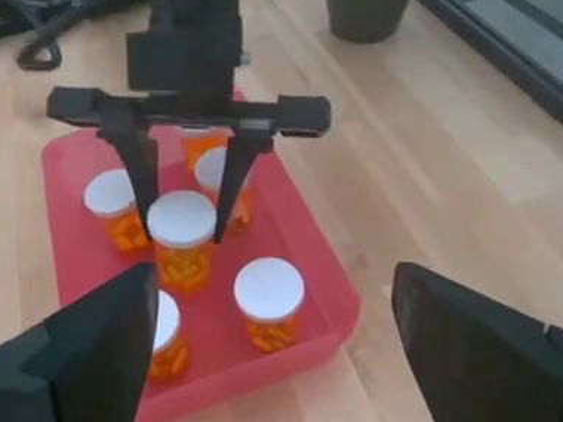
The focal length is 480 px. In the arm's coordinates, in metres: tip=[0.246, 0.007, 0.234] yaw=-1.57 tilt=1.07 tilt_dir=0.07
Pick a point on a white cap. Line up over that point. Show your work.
White cap: at (182, 213)
Where the gripper would land: below the image
Gap right in the image ≈ -0.054 m
Gap up in the image ≈ 0.148 m
Image right, in the arm's axes = (cos(yaw), sin(yaw)) = (cos(-1.57), sin(-1.57)) = (0.001, -1.000)
Image up, in the arm's axes = (-sin(yaw), cos(yaw)) = (1.000, 0.001)
Move = gap right × image right + gap up × image up = -0.054 × (0.001, -1.000) + 0.148 × (1.000, 0.001) = (0.148, 0.054) m
Goal = tip + move = (0.246, 0.007) + (0.148, 0.054) = (0.394, 0.061) m
Length of the move = √(0.148² + 0.054²) = 0.158 m
Lined up before the move (within 0.02 m)? 0.158 ≥ 0.02, so no
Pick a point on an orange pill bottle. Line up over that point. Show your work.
Orange pill bottle: at (110, 193)
Where the gripper would land: below the image
Gap right in the image ≈ -0.121 m
Gap up in the image ≈ 0.202 m
Image right, in the arm's axes = (cos(yaw), sin(yaw)) = (cos(-1.57), sin(-1.57)) = (0.001, -1.000)
Image up, in the arm's axes = (-sin(yaw), cos(yaw)) = (1.000, 0.001)
Move = gap right × image right + gap up × image up = -0.121 × (0.001, -1.000) + 0.202 × (1.000, 0.001) = (0.202, 0.121) m
Goal = tip + move = (0.246, 0.007) + (0.202, 0.121) = (0.448, 0.128) m
Length of the move = √(0.202² + 0.121²) = 0.235 m
Lined up before the move (within 0.02 m)? 0.235 ≥ 0.02, so no
